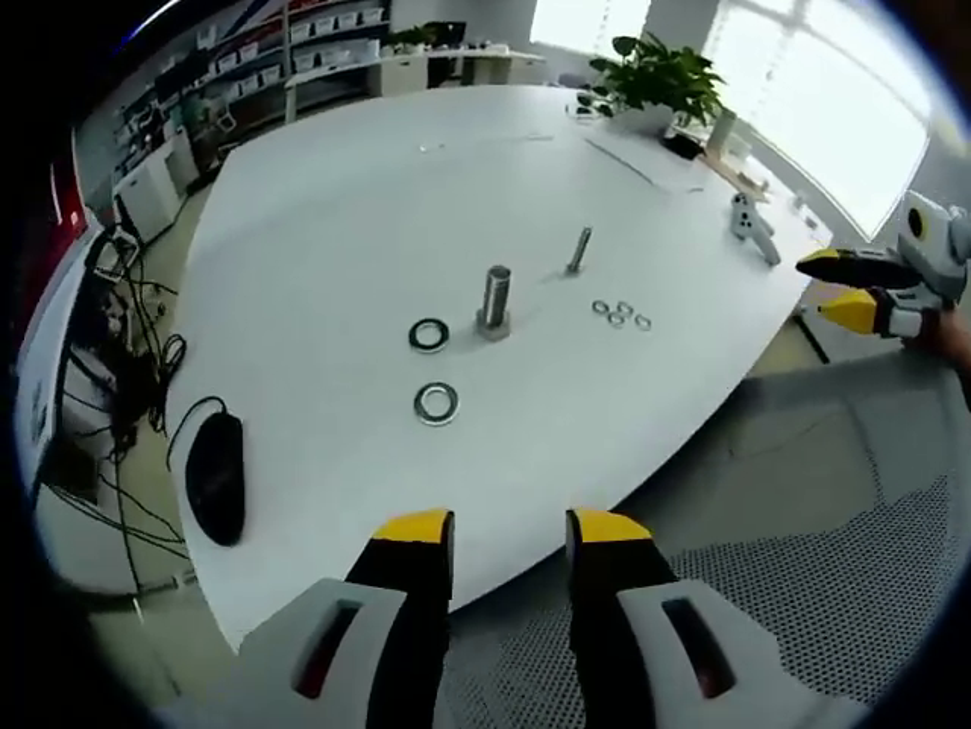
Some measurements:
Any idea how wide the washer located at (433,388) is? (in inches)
1.4 inches or so.

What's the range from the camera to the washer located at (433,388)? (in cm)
Its depth is about 24.9 centimeters.

